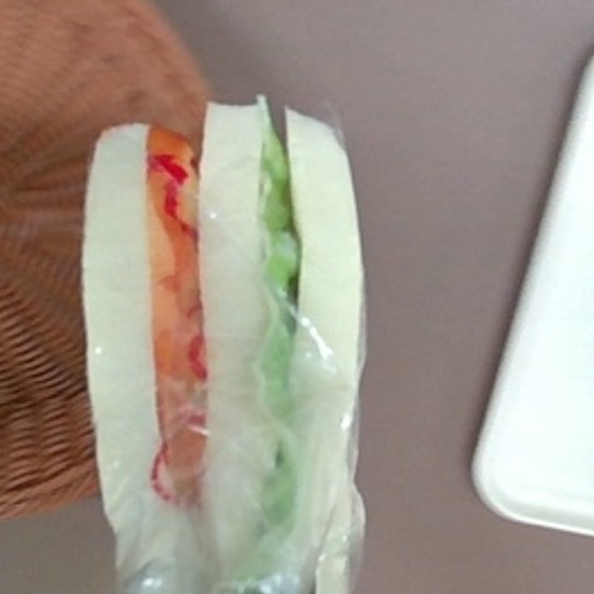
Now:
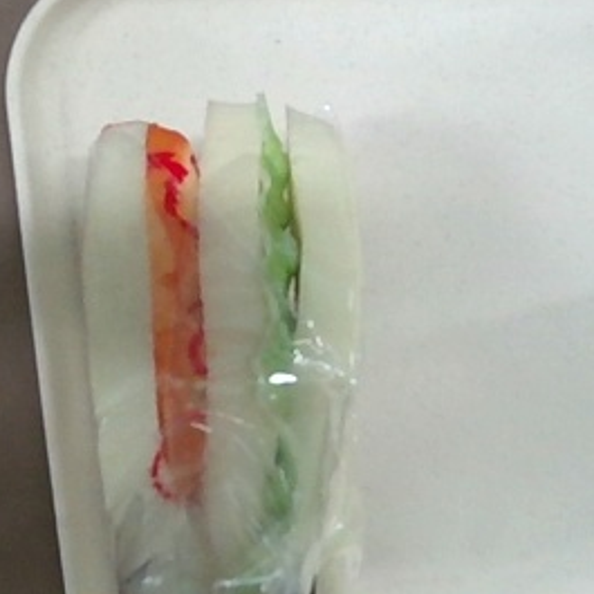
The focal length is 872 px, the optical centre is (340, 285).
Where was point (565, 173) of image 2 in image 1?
out of view
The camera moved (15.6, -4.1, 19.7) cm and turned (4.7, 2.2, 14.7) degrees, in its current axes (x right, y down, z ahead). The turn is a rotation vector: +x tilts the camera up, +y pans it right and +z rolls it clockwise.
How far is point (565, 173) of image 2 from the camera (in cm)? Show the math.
Same point in image 1: out of view, so can't triangulate
Estimated depth ≈ 24.3 cm
